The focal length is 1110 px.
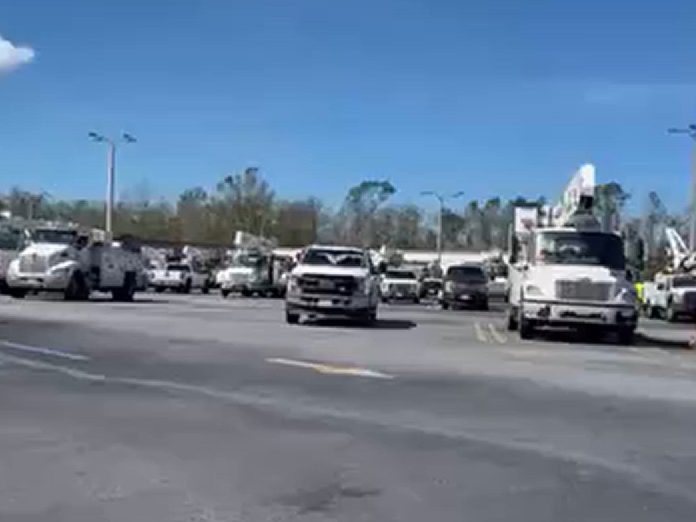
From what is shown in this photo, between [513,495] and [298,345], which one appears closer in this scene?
[513,495]

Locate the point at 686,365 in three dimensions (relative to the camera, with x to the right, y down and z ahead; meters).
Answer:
(5.98, 1.84, 20.00)

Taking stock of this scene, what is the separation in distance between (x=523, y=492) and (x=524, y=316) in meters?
17.4

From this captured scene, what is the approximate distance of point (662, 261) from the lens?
7314cm

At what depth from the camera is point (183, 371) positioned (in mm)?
15268

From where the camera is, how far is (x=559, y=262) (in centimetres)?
2515

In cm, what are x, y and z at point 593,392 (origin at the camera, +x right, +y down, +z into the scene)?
(319, 171, 1465)

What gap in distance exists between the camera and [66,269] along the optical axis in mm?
36454

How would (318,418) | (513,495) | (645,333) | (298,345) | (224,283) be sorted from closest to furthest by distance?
(513,495)
(318,418)
(298,345)
(645,333)
(224,283)

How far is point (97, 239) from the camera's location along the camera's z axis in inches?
1552

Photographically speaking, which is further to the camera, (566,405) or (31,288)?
(31,288)

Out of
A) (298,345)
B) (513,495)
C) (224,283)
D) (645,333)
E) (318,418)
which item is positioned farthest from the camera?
(224,283)

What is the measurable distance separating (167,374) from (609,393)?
19.0 ft

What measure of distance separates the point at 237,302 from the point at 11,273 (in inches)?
420

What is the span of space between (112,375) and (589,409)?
603 centimetres

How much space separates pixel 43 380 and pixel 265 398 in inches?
117

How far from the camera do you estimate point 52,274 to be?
36.2 metres

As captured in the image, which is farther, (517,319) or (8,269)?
(8,269)

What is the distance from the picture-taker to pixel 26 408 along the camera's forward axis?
11117 mm

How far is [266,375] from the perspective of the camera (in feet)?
49.6

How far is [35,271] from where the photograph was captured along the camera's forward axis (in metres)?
36.2

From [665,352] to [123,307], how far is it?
1683cm

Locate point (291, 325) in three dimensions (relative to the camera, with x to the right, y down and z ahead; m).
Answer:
(-1.39, 1.60, 27.49)
